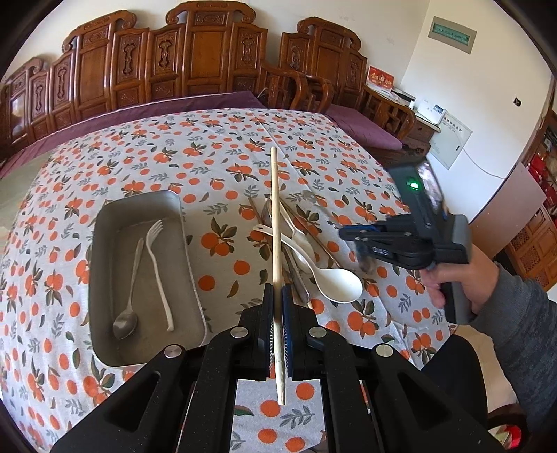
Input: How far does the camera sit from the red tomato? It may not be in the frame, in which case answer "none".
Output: none
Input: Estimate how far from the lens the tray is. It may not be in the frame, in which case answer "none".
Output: Approximately 8.6 inches.
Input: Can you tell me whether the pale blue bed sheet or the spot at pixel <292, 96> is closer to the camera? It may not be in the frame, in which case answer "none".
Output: none
